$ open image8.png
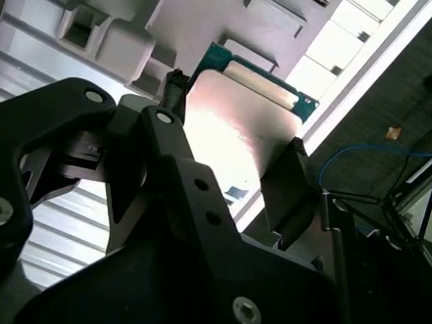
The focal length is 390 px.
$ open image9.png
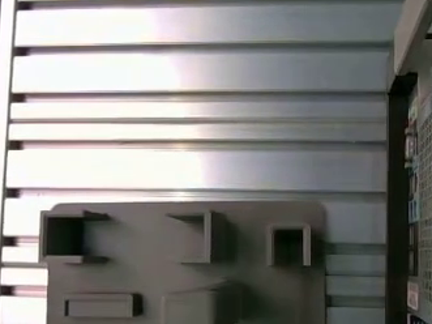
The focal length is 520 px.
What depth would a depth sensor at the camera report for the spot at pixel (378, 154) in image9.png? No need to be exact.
Around 38 centimetres.
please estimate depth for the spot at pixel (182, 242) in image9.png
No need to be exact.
Around 40 centimetres.
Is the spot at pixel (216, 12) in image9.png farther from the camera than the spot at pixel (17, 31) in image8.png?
Yes.
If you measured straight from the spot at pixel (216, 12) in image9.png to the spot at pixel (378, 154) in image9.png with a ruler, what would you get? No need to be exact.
Around 17 centimetres.
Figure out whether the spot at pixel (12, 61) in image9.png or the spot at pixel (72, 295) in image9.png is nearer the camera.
The spot at pixel (72, 295) in image9.png.
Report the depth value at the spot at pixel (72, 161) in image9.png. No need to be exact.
Around 44 centimetres.
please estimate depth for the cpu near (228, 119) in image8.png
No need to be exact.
Around 16 centimetres.
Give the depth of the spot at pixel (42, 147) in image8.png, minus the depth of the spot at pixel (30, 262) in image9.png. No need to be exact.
-34 centimetres.
